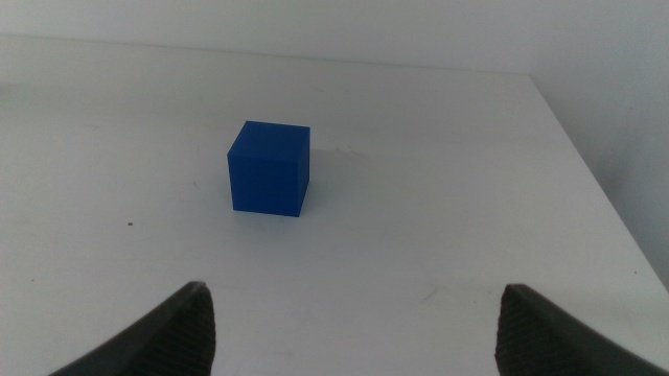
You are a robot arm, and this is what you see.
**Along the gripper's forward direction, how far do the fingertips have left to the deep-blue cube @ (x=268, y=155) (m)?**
Approximately 0.227 m.

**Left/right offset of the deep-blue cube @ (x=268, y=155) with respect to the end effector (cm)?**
Probably 5.6 cm to the left.

